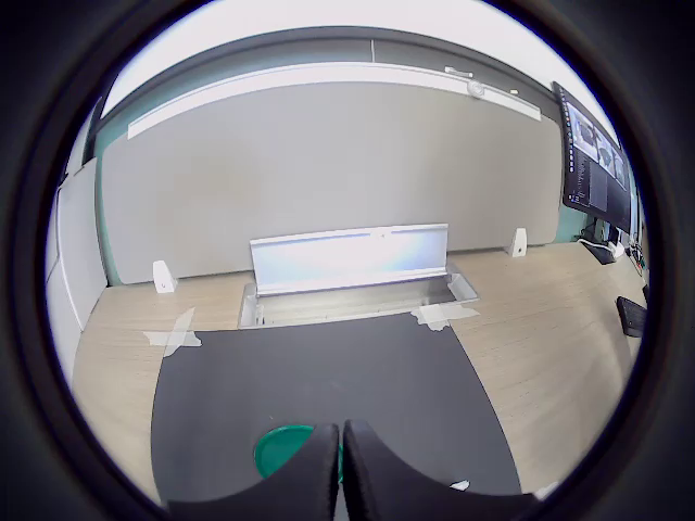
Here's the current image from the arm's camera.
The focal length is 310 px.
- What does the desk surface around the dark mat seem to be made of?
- It seems to be made of light wood or a wood-look laminate.
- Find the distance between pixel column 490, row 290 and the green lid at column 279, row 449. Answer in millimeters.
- Around 390 millimetres.
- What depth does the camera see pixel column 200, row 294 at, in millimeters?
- Around 447 millimetres.
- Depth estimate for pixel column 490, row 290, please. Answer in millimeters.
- Around 448 millimetres.
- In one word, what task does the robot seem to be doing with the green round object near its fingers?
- Grasping
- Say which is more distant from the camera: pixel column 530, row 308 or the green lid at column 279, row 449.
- Pixel column 530, row 308.
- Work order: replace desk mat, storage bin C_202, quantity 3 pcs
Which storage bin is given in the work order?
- Bin C_202
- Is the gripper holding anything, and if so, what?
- Nothing clearly visible
